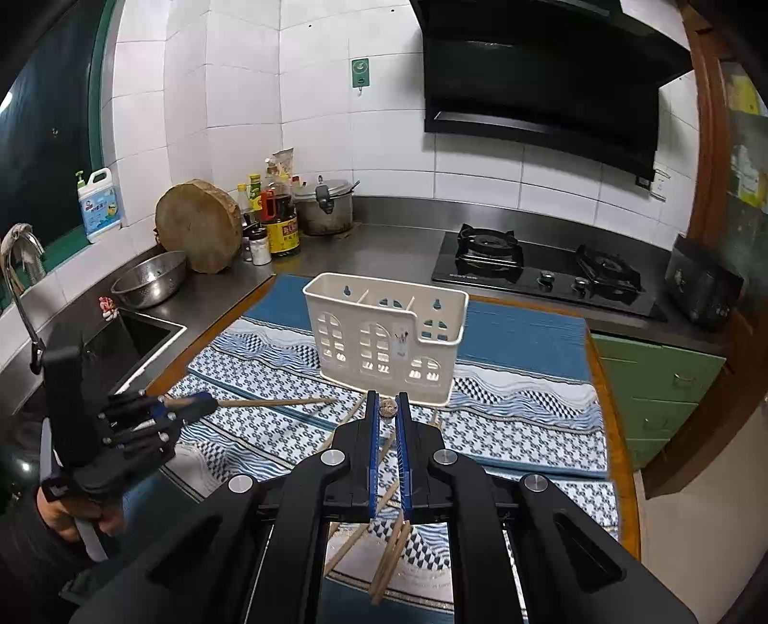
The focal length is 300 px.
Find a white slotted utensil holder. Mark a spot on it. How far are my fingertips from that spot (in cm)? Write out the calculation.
Where the fingertips would meet: at (384, 408), depth ~ 12.9 cm
White slotted utensil holder: at (386, 336), depth ~ 33.7 cm
Ahead = object depth - fingertip depth = 33.7 - 12.9 = 20.8 cm
Right of the fingertips ~ 0.3 cm
Down from the fingertips ~ -2.5 cm
Total distance = sqrt(ahead**2 + right**2 + down**2) = sqrt(20.8**2 + 0.3**2 + (-2.5)**2) = 21.0 cm
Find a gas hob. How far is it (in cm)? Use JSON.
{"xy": [542, 274], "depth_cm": 71.2}
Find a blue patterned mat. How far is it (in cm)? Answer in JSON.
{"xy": [518, 413], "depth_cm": 35.7}
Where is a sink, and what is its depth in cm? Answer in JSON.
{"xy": [134, 336], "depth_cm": 59.8}
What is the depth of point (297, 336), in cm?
51.4
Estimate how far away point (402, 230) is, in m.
1.09
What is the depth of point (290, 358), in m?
0.47
